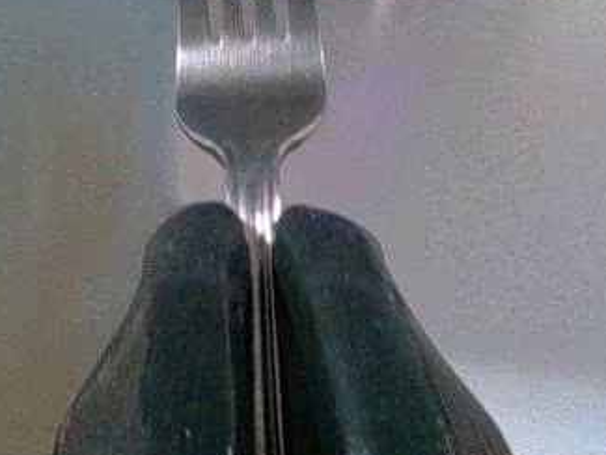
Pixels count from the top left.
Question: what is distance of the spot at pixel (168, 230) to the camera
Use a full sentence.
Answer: As far as I can tell, the spot at pixel (168, 230) is 9 centimetres from the camera.

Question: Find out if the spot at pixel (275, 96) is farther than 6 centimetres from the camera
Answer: Yes.

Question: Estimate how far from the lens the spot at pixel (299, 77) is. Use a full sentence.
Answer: In this image, the depth of the spot at pixel (299, 77) is roughly 13 centimetres.

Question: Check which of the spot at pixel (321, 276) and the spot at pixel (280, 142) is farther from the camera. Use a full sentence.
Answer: Between the spot at pixel (280, 142) and the spot at pixel (321, 276), the one that lies farther from the camera is the spot at pixel (280, 142).

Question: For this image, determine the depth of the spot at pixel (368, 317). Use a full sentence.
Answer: In camera coordinates, the spot at pixel (368, 317) has a depth of 7 centimetres.

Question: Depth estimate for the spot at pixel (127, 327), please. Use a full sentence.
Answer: Along the camera's viewing axis, the spot at pixel (127, 327) is 7 centimetres out.

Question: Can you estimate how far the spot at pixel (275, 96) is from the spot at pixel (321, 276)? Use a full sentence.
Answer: Taking depth into account, the spot at pixel (321, 276) and the spot at pixel (275, 96) are 6 centimetres apart.

